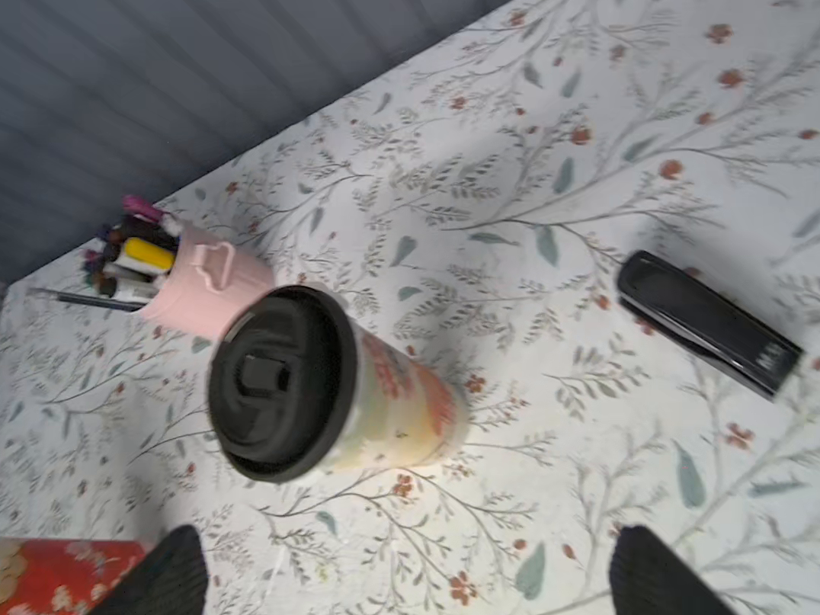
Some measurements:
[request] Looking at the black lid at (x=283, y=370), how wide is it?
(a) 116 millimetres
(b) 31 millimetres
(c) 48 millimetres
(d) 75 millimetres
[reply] (d)
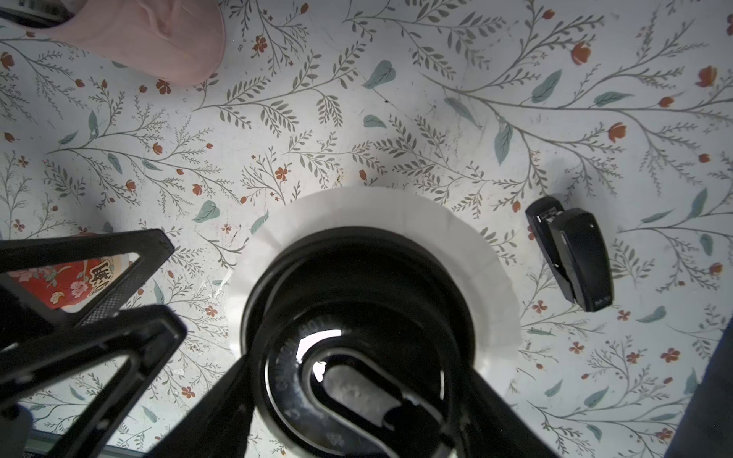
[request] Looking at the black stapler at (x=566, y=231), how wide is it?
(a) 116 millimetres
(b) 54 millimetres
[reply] (b)
